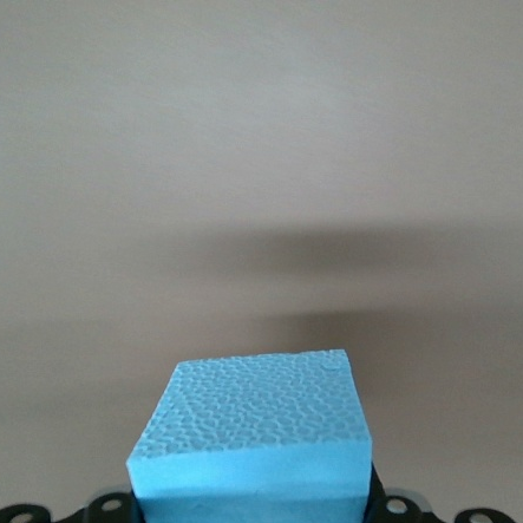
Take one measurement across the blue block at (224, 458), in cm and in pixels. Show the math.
Physical size ~ 6.2 cm
Opposite edges: (129, 458), (371, 458)
Size in the image = 371 - 129 = 242 px
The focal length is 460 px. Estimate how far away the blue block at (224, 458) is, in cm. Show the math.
Depth = focal length * physical size / size in the image = 460 * 6.2 / 242 = 11.8 cm
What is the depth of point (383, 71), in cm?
26.3
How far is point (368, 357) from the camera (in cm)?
31.0
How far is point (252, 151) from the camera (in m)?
0.276
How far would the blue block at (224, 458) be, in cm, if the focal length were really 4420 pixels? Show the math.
Depth = focal length * physical size / size in the image = 4420 * 6.2 / 242 = 113.2 cm
